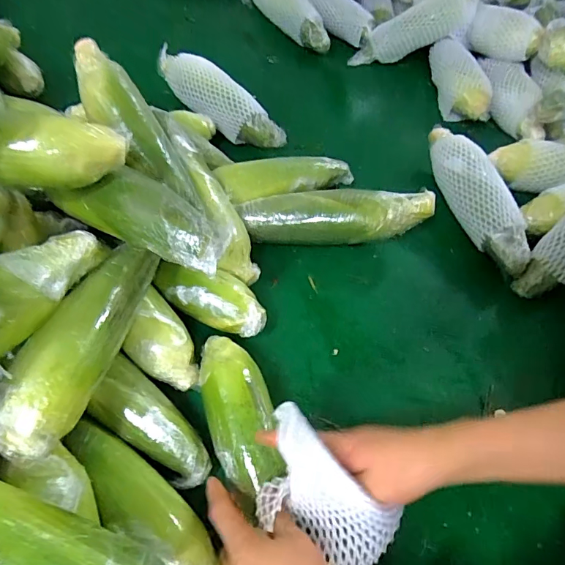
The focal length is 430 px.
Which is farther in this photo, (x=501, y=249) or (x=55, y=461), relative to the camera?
(x=501, y=249)

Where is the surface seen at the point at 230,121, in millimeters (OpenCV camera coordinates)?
(-79, -247, 660)

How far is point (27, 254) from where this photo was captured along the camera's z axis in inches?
13.27

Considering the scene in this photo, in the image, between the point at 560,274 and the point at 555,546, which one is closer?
the point at 555,546

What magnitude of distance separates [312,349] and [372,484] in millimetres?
186

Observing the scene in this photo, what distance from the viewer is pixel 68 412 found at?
1.042 ft

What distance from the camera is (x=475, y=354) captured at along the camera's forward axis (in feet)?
1.75

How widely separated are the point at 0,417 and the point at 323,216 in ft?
1.29

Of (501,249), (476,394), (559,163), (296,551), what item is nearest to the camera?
(296,551)

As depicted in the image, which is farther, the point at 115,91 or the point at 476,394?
the point at 476,394

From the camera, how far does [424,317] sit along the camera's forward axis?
55.4 centimetres

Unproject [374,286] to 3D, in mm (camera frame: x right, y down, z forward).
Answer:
(119, 5, 559)

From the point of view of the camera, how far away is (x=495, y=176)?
0.60m

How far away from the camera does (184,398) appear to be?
446 mm

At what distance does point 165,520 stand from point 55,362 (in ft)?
0.52

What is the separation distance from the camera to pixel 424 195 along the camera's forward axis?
0.55 metres

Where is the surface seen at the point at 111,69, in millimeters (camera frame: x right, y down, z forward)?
(-184, -229, 464)

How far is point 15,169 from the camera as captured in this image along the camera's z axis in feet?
1.16

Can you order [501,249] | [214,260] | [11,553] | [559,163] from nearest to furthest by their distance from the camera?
[11,553] → [214,260] → [501,249] → [559,163]

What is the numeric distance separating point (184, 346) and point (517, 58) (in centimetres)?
75.2

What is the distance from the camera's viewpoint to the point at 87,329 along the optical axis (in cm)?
34.8

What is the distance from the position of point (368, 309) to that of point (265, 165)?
23.9 centimetres

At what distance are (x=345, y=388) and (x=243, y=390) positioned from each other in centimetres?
13.6
